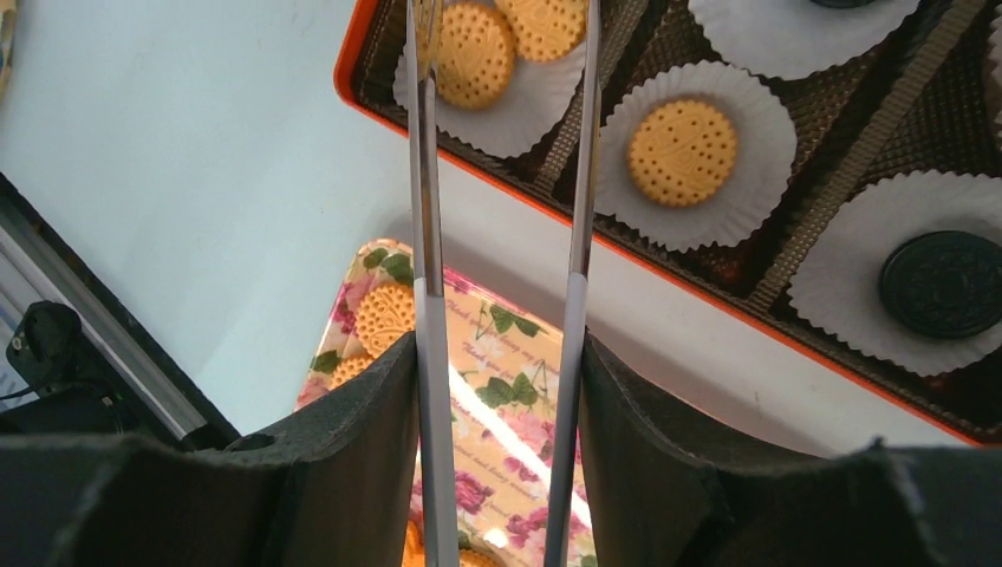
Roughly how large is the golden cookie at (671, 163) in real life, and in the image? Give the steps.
Physical size ≈ 4.8 cm
Edge pixels: (643, 192), (722, 113)
Size in pixels = √((722 − 643)² + (192 − 113)²) = 112 px
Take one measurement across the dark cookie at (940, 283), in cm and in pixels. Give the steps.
Physical size ≈ 4.6 cm
Edge pixels: (940, 232), (940, 338)
Size in pixels = 338 − 232 = 106 px
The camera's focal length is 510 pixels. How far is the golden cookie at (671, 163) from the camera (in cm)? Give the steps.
Depth = focal length × physical size / size in pixels = 510 × 4.8 / 112 = 21.9 cm
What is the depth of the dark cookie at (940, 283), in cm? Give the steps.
Depth = focal length × physical size / size in pixels = 510 × 4.6 / 106 = 22.1 cm
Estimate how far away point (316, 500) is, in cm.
6.0
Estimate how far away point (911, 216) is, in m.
0.214
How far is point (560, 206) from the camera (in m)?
0.225
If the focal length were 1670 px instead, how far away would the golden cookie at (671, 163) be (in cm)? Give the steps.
Depth = focal length × physical size / size in pixels = 1670 × 4.8 / 112 = 71.6 cm
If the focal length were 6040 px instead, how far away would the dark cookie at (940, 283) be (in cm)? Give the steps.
Depth = focal length × physical size / size in pixels = 6040 × 4.6 / 106 = 262.1 cm
